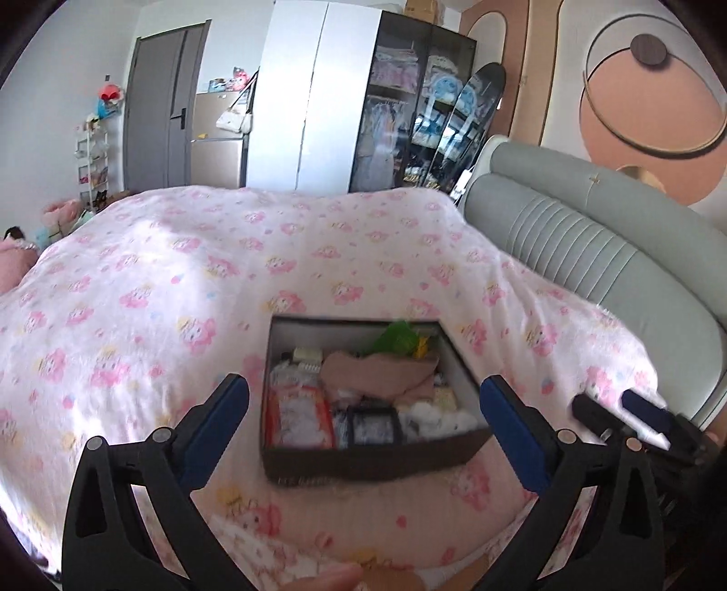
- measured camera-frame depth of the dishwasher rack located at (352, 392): Not in the image
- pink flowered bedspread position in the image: (181, 282)
